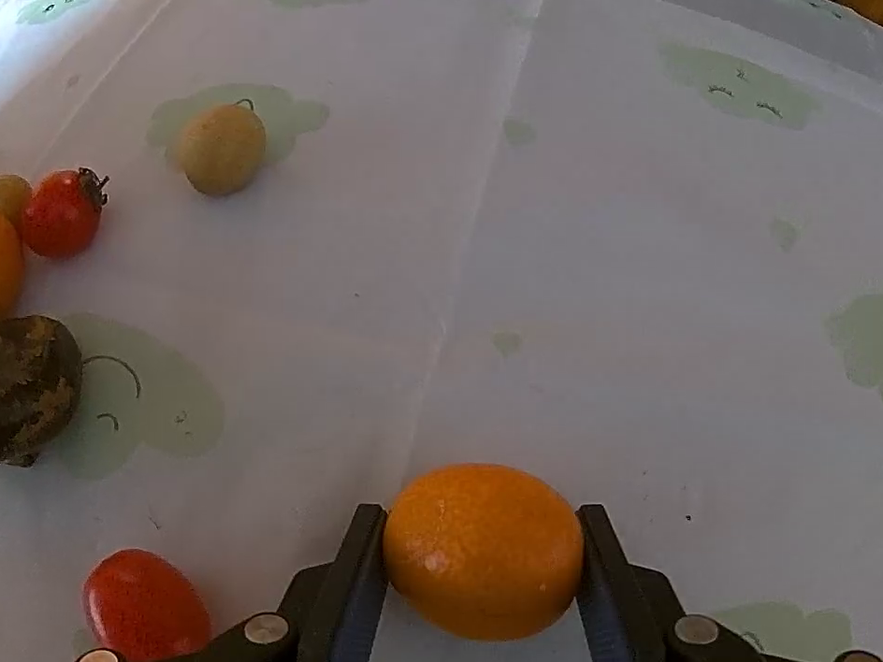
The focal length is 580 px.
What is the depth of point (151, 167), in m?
0.159
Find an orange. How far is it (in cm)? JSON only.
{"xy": [483, 547], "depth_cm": 9.9}
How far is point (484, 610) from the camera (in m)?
0.097
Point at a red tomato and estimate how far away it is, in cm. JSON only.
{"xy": [145, 611], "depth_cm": 9.4}
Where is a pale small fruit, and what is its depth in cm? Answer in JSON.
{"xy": [223, 146], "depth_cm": 14.4}
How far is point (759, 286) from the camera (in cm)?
15.6
